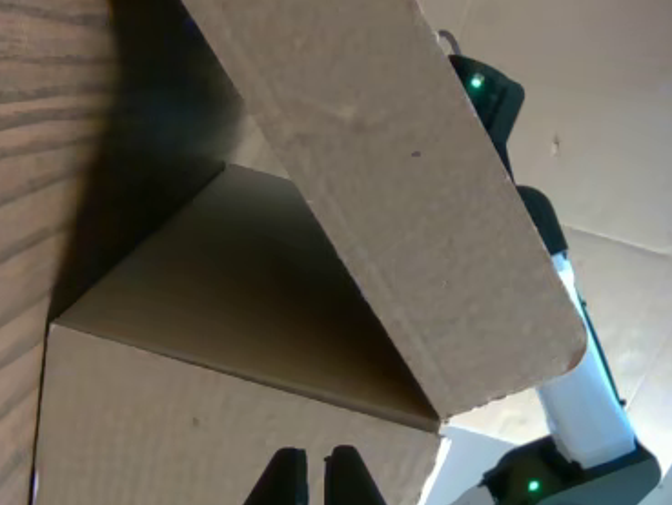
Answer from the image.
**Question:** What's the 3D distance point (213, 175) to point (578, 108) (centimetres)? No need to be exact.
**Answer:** 74 cm

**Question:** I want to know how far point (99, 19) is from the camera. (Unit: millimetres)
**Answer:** 125 mm

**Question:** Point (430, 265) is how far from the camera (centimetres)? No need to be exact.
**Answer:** 12 cm

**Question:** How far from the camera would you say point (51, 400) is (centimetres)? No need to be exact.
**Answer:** 15 cm

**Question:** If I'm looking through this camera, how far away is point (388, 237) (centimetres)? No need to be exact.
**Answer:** 12 cm

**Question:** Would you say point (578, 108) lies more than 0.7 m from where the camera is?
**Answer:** Yes

